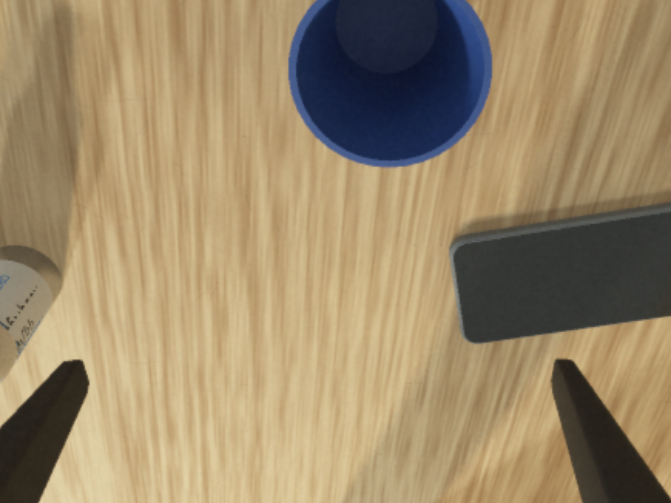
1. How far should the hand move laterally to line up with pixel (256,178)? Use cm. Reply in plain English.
The side-to-side move that centers the gripper on pixel (256,178) is 5.4cm left.
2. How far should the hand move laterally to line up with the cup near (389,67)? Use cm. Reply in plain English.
The side-to-side move that centers the gripper on the cup near (389,67) is 1.5cm right.
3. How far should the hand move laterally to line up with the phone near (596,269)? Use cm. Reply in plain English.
The side-to-side move that centers the gripper on the phone near (596,269) is 13.2cm right.
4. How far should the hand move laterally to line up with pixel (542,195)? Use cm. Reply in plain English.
The side-to-side move that centers the gripper on pixel (542,195) is 9.8cm right.
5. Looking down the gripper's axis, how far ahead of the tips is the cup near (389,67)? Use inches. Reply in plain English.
Projected onto the approach axis, the distance from the fingertips to the cup near (389,67) comes to 9.2in.
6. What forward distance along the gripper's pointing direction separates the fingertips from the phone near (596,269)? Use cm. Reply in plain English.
Depth-wise, along the approach, the phone near (596,269) lies in front of the fingers by 22.9cm.
